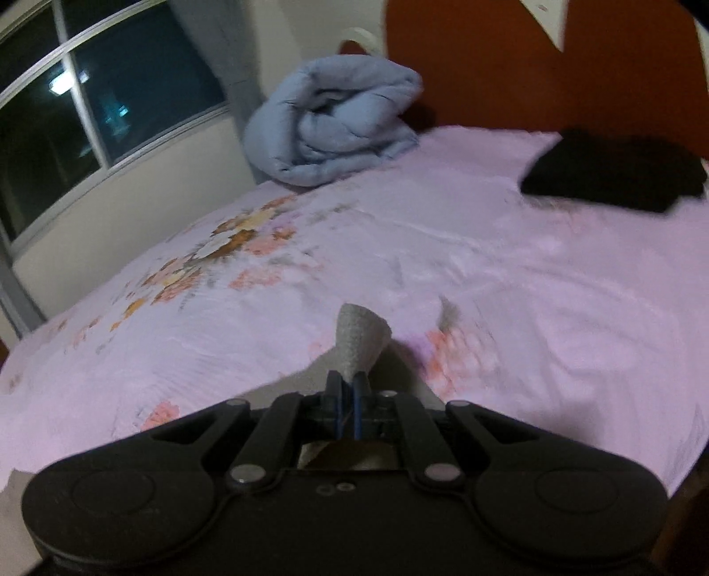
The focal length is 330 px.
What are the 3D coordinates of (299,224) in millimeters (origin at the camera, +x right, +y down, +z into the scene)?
(-98, -161, 630)

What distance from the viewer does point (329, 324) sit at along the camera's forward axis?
0.34 metres

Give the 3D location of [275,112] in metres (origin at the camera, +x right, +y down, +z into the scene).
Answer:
(-0.179, -0.473, 0.689)

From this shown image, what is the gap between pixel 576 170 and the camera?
385 mm

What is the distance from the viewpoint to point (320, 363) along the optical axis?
0.29 metres

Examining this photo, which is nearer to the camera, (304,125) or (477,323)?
(477,323)

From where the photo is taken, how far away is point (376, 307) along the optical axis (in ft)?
1.11

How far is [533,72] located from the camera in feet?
1.66

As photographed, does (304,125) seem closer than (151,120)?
Yes

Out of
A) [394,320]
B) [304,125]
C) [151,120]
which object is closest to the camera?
[394,320]

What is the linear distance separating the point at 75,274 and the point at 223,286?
1560mm

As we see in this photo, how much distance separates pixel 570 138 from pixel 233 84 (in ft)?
5.14

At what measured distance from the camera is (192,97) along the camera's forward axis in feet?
4.48

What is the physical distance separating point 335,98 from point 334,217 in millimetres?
427

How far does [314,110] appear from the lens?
75.0 centimetres

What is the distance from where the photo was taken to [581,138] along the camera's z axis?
1.545 ft

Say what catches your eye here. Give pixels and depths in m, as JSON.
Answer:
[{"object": "flat folded black garment", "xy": [611, 175], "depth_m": 0.334}, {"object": "puffy light-blue duvet", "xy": [336, 124], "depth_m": 0.772}, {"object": "reddish-brown headboard", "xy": [531, 66], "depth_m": 0.499}]

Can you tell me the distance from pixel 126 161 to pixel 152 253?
80.6 cm
